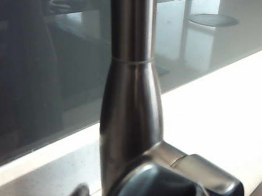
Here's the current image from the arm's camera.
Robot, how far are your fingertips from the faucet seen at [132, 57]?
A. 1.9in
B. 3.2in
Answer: B. 3.2in
